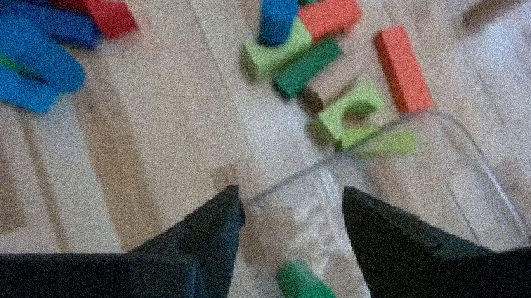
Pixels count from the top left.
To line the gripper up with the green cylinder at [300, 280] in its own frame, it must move 0.099 m down.
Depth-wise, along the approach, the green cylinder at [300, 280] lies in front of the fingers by 0.053 m.
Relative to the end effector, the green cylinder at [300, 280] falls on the right.
